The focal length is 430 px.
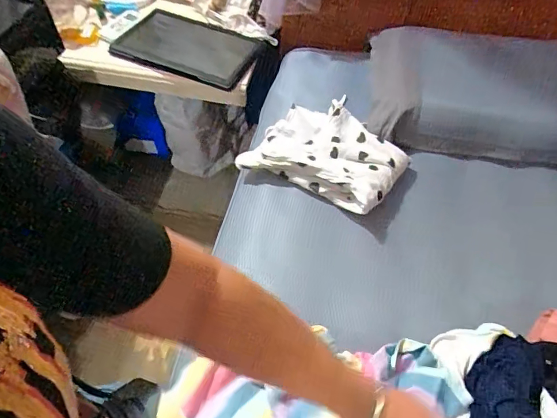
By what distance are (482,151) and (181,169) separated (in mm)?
919

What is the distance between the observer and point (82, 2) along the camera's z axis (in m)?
1.207

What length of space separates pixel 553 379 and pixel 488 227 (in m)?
0.449

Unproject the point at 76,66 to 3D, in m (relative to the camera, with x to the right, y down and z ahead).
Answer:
(-0.510, -0.364, 1.119)

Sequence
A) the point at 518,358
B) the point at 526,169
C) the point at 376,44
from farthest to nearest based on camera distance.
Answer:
the point at 376,44 → the point at 526,169 → the point at 518,358

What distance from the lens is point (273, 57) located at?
3.880ft

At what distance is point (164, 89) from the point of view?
108.6cm

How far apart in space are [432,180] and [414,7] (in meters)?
0.409

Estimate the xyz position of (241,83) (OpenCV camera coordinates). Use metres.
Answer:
(-0.088, -0.310, 1.055)

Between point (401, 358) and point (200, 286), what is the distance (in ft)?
1.404

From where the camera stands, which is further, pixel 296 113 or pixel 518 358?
pixel 296 113

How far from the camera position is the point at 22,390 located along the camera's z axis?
0.175m

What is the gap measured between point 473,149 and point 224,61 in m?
0.806

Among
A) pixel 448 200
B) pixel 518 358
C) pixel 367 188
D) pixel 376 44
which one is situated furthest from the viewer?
pixel 376 44

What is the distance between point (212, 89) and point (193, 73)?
0.058 metres

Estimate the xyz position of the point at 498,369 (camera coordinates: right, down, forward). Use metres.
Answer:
(0.323, 0.234, 0.604)

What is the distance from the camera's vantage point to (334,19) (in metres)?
1.140

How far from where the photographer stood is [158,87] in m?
1.093

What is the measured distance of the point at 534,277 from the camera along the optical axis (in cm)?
95.0

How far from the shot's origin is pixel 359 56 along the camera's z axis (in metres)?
1.158

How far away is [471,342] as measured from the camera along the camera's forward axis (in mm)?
653

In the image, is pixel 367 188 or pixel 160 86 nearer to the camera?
pixel 367 188

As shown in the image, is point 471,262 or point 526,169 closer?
point 526,169
